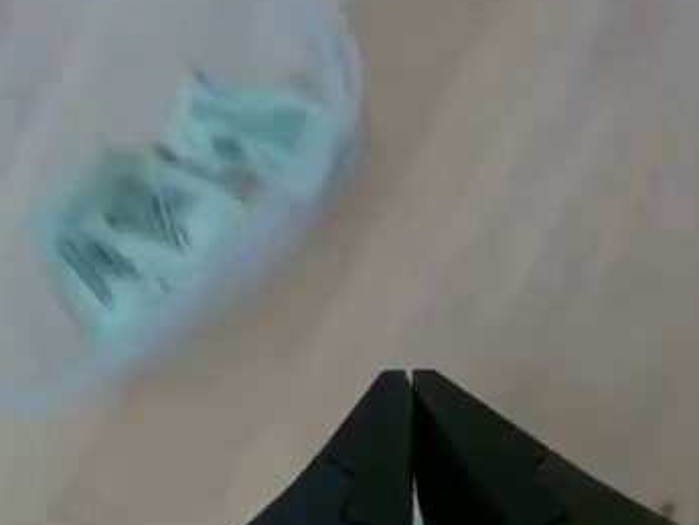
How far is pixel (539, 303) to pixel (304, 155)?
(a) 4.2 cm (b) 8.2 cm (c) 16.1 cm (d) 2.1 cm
(b) 8.2 cm
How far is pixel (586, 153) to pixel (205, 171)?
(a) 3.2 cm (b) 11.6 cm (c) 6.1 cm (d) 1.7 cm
(b) 11.6 cm
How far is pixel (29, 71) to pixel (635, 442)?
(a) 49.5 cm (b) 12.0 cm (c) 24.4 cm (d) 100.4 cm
(c) 24.4 cm
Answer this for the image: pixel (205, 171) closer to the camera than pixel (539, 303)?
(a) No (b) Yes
(a) No
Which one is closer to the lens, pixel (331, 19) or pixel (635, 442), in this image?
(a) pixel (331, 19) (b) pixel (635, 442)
(b) pixel (635, 442)
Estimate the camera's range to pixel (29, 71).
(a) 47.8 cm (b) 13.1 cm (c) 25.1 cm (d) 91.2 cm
(c) 25.1 cm
